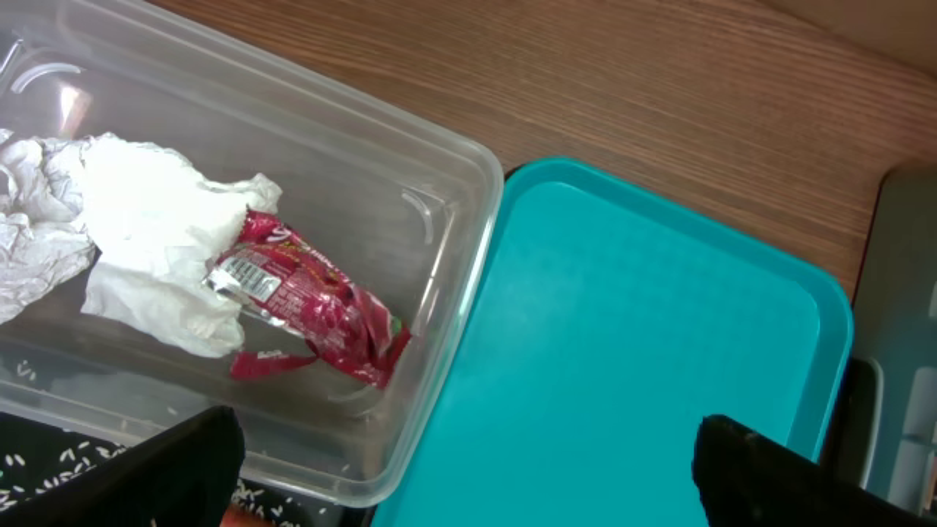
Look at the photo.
How much does the wrist need to advance for the fingertips to be even with the red wrapper, in m?
=> Around 0.152 meters
For alignment with the red wrapper, would you move the gripper left or right?
=> Left
